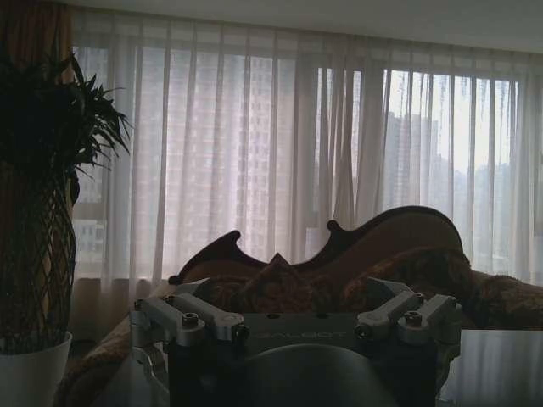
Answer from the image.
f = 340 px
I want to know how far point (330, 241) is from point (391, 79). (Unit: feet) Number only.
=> 4.9
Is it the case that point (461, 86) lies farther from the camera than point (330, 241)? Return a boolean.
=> True
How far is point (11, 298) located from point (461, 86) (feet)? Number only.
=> 10.5
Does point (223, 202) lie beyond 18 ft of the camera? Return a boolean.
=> False
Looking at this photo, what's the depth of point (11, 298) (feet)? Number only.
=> 4.9
